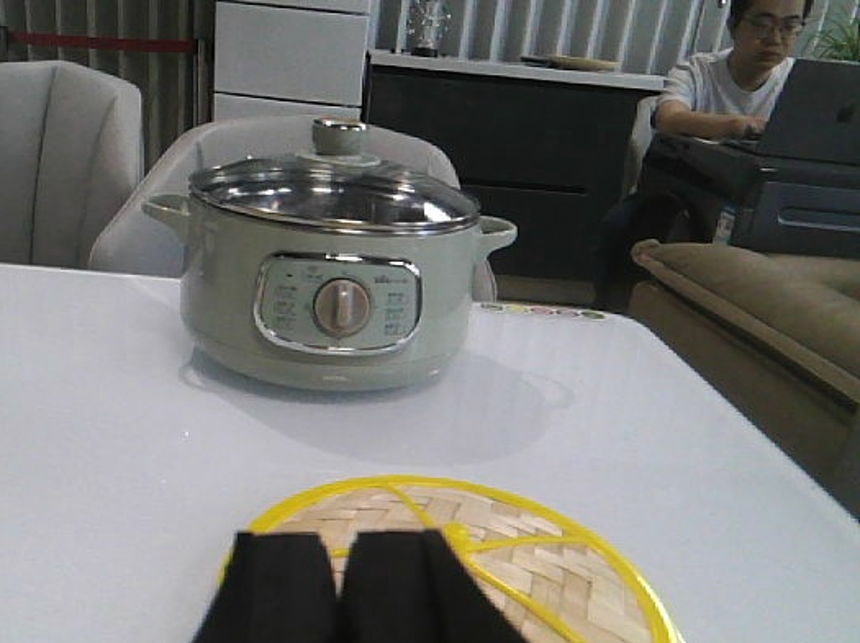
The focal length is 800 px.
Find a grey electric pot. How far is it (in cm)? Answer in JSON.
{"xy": [333, 257], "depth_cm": 56.3}
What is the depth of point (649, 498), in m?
0.535
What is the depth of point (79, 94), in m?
1.447
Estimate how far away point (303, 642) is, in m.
0.093
